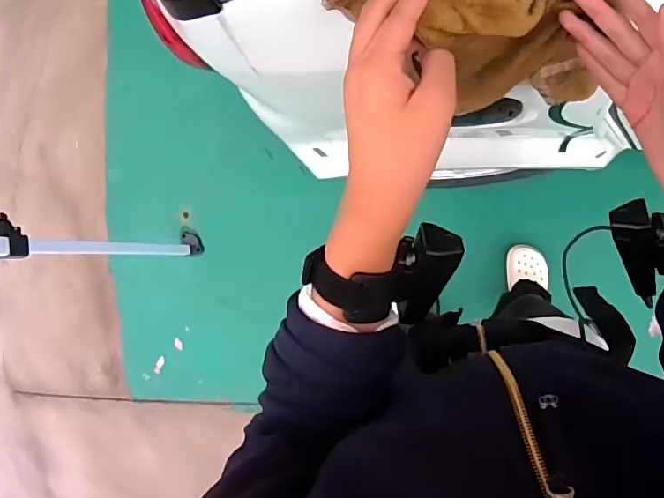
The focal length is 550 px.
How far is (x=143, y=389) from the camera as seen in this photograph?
1.615m

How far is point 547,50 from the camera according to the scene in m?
0.390

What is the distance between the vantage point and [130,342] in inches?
63.51

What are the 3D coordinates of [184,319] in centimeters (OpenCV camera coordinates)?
(-44.7, 20.8, 158.4)

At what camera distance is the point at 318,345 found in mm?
345

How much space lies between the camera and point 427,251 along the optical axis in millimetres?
353

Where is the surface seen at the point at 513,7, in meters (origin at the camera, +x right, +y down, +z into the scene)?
(0.115, -0.160, 0.315)

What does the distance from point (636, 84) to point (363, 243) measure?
21.9cm

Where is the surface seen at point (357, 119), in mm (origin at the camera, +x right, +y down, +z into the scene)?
(14, -74, 307)

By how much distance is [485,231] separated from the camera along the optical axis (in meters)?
1.326

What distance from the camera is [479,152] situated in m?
0.985

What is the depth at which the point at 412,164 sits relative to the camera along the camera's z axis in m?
0.303

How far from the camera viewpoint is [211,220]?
1.528m
